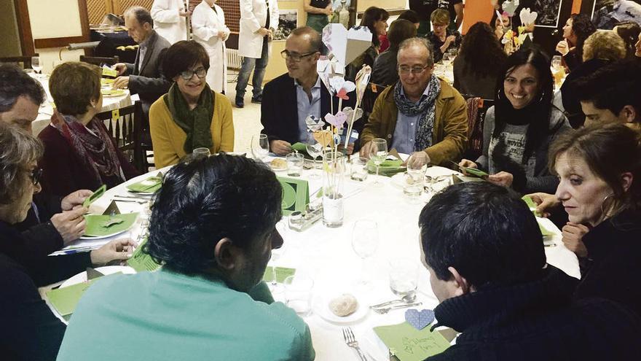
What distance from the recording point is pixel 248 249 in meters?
1.07

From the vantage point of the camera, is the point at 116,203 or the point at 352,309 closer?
the point at 352,309

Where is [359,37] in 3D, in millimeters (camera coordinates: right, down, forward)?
(160, -588, 2037)

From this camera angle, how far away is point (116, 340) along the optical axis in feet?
2.94

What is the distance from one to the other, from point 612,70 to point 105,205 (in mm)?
2542

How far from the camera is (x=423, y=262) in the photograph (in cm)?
120

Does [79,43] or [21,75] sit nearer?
[21,75]

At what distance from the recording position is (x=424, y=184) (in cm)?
245

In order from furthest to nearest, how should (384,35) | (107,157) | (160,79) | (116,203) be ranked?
(384,35) → (160,79) → (107,157) → (116,203)

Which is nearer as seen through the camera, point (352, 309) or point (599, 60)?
point (352, 309)

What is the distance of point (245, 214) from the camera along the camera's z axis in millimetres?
1037

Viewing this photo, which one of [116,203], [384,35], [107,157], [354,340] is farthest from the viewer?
[384,35]

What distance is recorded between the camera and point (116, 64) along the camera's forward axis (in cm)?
496

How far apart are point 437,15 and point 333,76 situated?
188 inches

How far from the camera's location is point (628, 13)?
245 inches

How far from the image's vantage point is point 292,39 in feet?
10.4

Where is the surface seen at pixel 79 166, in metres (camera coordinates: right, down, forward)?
(-1.23, -0.07, 2.53)

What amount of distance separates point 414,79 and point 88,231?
2082 mm

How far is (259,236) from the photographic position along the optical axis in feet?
3.53

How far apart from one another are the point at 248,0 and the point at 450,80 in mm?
3351

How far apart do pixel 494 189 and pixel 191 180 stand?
0.67 metres

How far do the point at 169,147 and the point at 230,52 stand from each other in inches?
274

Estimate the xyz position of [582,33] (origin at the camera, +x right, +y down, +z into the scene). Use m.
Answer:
(2.83, -1.58, 5.35)
